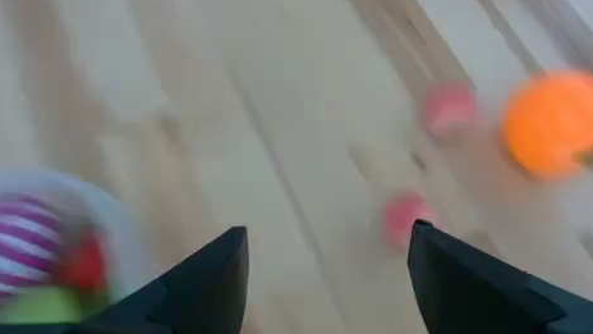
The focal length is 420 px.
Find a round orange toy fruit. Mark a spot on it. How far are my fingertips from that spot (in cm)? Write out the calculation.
Where the fingertips would meet: pixel (326, 243), depth ≈ 11.0 cm
Round orange toy fruit: pixel (562, 126), depth ≈ 19.8 cm
Forward = object depth - fingertip depth = 19.8 - 11.0 = 8.8 cm
Right of the fingertips ≈ 12.2 cm
Down from the fingertips ≈ -4.1 cm
Distance = √(forward² + right² + down²) = √(8.8² + 12.2² + (-4.1)²) = 15.6 cm
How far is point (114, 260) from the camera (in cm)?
19.4
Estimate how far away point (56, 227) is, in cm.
20.2
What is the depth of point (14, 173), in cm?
25.1
